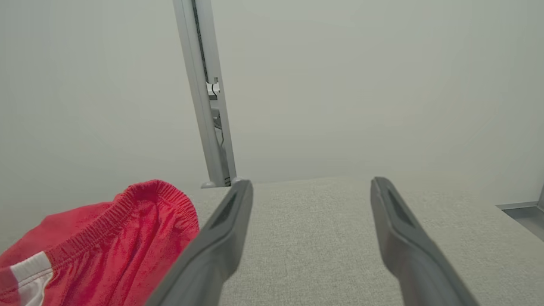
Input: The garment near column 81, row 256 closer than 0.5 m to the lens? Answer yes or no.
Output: Yes
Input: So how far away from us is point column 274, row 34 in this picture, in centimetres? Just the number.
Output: 64.8
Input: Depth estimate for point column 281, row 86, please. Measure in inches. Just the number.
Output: 27.1
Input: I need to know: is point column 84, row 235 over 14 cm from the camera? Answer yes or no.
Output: Yes
